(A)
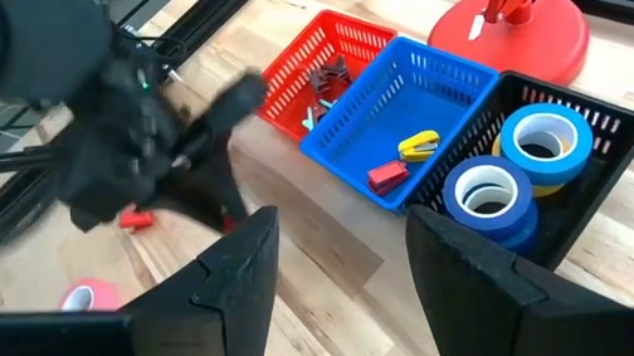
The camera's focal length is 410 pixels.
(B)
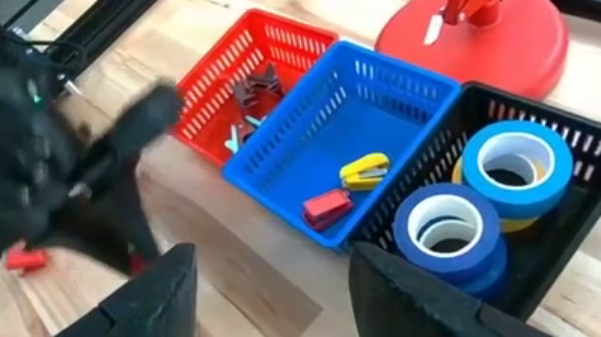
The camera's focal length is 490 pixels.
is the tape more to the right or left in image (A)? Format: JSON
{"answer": "right"}
